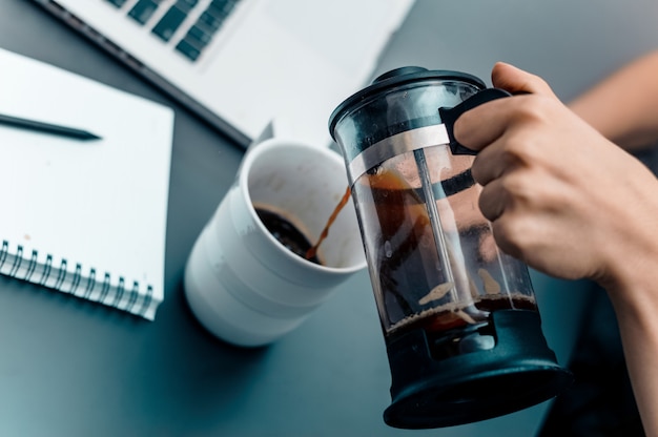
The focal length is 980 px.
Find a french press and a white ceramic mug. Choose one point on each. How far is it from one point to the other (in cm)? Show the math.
French press: pixel (439, 256), depth ≈ 45.0 cm
White ceramic mug: pixel (263, 265), depth ≈ 51.4 cm
Gap in the image plane ≈ 8.6 cm
Depth gap = 51.4 - 45.0 = 6.4 cm
Straight-line distance = sqrt(gap in the image plane^2 + depth gap^2) = sqrt(8.6^2 + 6.4^2) = 10.7 cm
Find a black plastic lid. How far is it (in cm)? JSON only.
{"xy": [396, 81], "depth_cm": 44.2}
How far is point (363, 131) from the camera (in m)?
0.47
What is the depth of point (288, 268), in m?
0.51
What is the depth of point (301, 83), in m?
0.70
